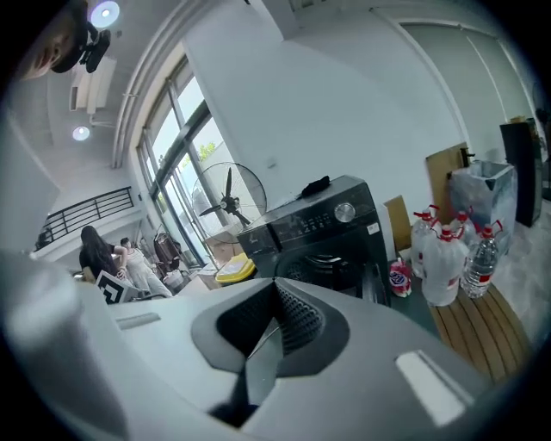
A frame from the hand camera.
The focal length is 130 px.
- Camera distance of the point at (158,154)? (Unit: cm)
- 252.9 centimeters.
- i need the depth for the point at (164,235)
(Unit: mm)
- 3022 millimeters.
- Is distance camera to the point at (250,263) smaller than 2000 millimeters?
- Yep.
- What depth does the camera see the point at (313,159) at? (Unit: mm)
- 1093 millimeters.
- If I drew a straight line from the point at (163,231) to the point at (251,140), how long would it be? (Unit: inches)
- 151.0 inches.
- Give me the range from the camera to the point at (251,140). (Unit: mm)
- 1251 millimeters.
